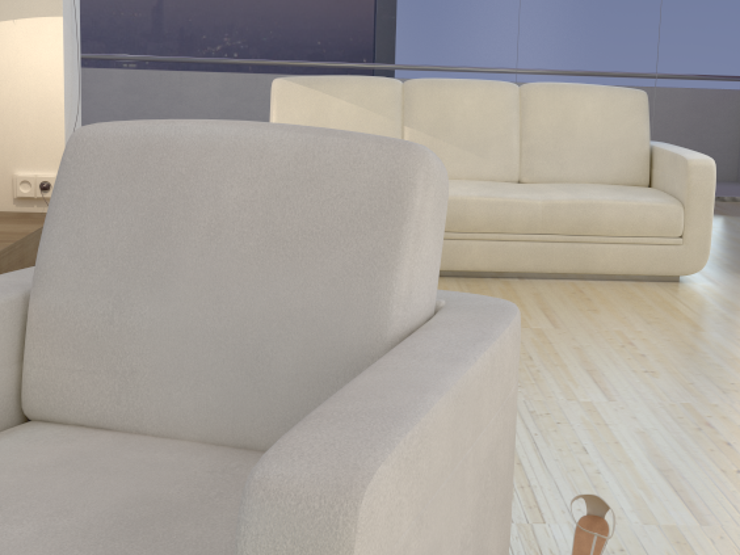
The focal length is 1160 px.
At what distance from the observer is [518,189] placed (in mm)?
5269

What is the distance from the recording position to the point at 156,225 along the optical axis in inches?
71.6

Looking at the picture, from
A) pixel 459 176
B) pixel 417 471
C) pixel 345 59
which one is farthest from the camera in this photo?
pixel 345 59

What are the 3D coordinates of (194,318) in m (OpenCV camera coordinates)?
(-0.26, 0.06, 1.77)

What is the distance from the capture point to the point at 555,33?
8.06 m

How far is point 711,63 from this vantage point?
320 inches

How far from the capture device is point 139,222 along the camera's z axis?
1828 millimetres

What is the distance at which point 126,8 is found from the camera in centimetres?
1265

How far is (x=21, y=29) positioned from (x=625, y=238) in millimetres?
2944

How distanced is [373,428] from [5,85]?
15.4 ft

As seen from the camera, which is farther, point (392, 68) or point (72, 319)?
point (392, 68)

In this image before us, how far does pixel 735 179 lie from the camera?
8281 millimetres

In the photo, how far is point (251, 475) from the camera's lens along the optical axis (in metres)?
1.18

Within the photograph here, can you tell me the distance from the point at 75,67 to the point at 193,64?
25.3 feet

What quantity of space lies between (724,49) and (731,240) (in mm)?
2218

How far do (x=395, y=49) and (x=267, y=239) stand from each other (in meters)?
6.50

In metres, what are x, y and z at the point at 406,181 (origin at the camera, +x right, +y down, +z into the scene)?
(0.05, -0.14, 1.73)

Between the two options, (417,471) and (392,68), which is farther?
(392,68)

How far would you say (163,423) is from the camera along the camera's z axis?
178cm

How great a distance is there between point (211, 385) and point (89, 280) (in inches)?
10.6

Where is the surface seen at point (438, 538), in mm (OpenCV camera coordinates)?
(84, 315, 1411)

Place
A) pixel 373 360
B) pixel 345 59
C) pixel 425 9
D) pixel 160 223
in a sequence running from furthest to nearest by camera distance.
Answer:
pixel 345 59 → pixel 425 9 → pixel 160 223 → pixel 373 360

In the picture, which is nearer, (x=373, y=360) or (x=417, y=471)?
(x=417, y=471)
